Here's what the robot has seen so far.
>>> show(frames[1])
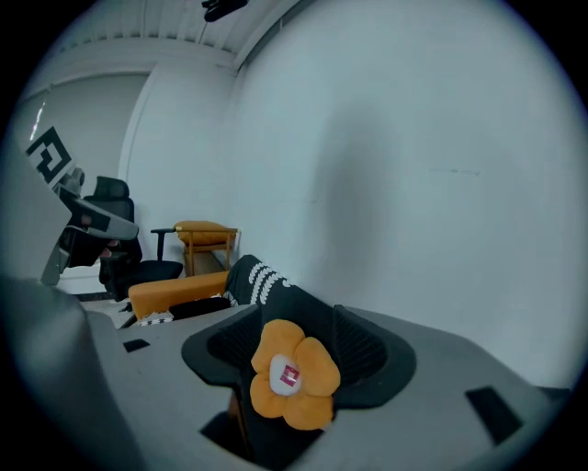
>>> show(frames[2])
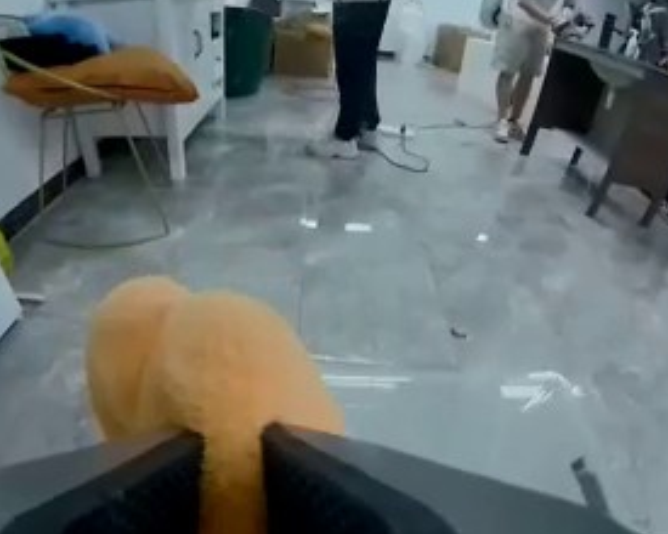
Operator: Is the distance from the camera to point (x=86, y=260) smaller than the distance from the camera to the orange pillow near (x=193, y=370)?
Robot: Nope.
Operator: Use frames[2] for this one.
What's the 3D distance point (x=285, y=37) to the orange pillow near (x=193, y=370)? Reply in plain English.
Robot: approx 4170 mm
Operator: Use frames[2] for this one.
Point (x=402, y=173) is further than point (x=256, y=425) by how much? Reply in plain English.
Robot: Roughly 1826 mm farther from the camera.
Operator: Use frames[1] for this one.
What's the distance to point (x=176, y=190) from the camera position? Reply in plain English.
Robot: 1021 mm, roughly.
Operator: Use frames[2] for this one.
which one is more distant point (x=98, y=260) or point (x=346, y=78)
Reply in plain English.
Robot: The more distant is point (x=346, y=78).
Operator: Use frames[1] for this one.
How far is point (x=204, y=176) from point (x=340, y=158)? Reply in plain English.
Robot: Around 1379 mm, point to point.
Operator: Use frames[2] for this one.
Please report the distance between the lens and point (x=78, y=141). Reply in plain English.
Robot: The camera is 1376 mm from point (x=78, y=141).
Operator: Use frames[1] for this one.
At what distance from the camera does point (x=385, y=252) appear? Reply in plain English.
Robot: I'd say 270 mm.
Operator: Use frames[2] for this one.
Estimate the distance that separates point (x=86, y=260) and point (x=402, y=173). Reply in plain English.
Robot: Around 1545 mm.
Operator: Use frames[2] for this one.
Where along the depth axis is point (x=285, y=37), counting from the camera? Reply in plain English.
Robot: I'd say 3460 mm.
